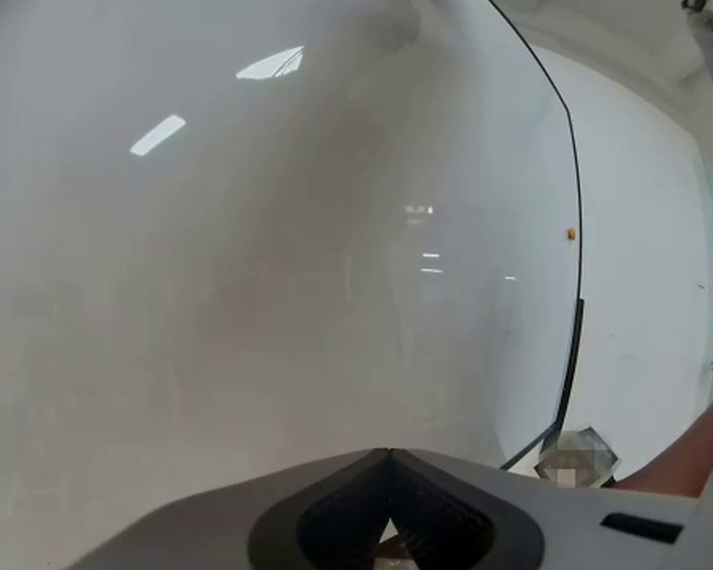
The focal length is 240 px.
> The point at (499, 200) from the large glossy white whiteboard @ (204, 239), distance?
27.4 centimetres.
> Is the point at (537, 340) at less than 50 centimetres from the camera? Yes or no?
Yes.
> Which is closer: the point at (492, 429), the large glossy white whiteboard @ (204, 239)?
The large glossy white whiteboard @ (204, 239).
> how far away is the point at (420, 221) from the camera in this shot
18.0 centimetres.
> I'd like to know the distance between the point at (180, 216) and the point at (361, 117).
12.7 centimetres.
> I want to know how far the point at (361, 117) is from the camera.
15.6 centimetres.
> How much farther off is the point at (499, 200) than the point at (245, 349)?
12.2 centimetres.
> What's the z-distance of the point at (180, 216) from the camera?
10.6 centimetres.
